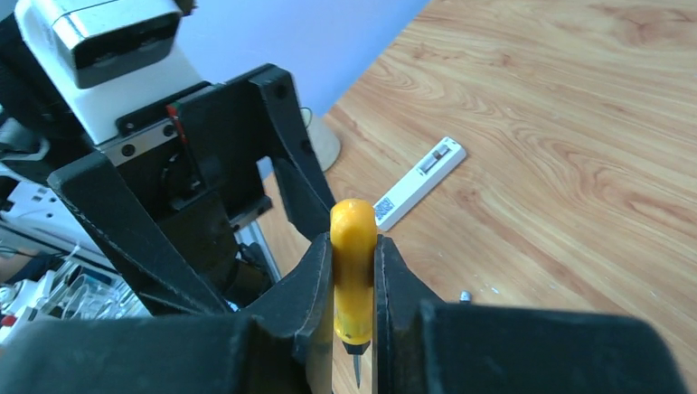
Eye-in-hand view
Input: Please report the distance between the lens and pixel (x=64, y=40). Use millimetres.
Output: around 128 millimetres
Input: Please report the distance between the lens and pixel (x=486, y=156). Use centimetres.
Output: around 48.3 centimetres
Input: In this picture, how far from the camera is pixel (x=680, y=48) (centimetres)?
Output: around 39.9 centimetres
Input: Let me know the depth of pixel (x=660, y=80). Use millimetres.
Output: around 394 millimetres
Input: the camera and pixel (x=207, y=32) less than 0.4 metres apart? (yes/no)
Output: no
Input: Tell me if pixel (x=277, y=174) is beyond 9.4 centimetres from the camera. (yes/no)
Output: yes
